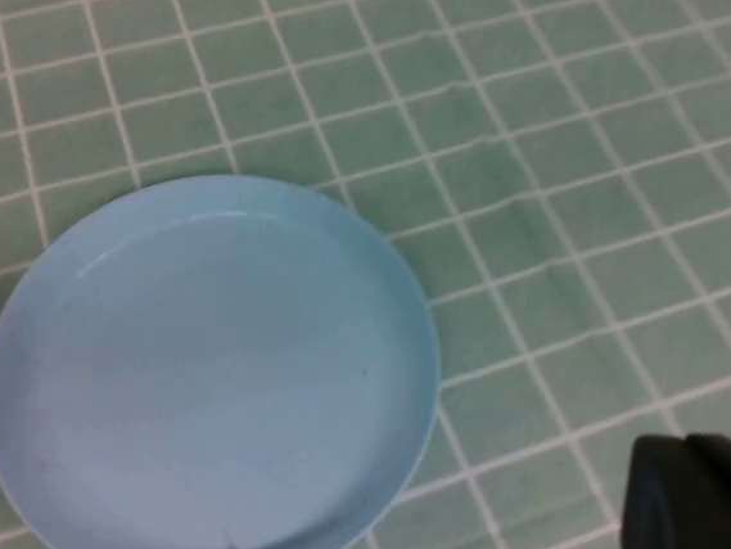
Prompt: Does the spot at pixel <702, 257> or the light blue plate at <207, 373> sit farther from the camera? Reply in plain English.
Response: The spot at pixel <702, 257> is the farther one.

